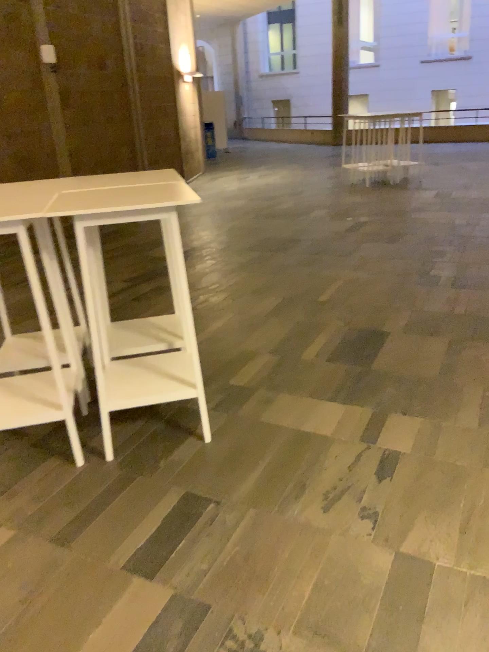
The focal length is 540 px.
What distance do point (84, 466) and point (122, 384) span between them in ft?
1.35

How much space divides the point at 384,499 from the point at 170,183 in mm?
1637

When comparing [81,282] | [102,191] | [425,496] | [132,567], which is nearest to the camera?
[132,567]

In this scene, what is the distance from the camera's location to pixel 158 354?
296 cm

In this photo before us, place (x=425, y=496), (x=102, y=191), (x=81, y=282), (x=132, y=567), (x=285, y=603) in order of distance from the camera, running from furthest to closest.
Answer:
(x=81, y=282) > (x=102, y=191) > (x=425, y=496) > (x=132, y=567) > (x=285, y=603)

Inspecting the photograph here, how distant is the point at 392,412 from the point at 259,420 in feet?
2.23

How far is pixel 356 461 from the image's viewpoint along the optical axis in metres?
2.43

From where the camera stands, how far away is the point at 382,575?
1.84 meters

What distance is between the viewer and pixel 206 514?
7.13 feet

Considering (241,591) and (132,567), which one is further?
(132,567)

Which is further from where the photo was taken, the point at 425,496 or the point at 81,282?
the point at 81,282

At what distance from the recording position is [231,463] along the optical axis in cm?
247

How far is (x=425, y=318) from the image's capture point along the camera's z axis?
393cm

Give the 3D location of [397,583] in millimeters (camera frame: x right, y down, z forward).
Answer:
(510, 877, 1805)

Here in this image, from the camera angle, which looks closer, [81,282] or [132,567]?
[132,567]

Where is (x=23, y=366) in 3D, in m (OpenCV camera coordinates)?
(-1.20, 0.26, 2.96)

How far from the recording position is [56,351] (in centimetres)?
250

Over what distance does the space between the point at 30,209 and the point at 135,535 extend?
4.48 feet

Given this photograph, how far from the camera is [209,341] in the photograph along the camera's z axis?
3.77 meters

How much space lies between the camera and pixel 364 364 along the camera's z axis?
130 inches

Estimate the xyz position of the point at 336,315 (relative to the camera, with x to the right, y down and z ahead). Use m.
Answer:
(0.69, -0.02, 4.06)

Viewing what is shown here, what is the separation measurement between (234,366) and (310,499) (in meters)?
1.30

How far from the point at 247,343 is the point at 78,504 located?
5.55ft
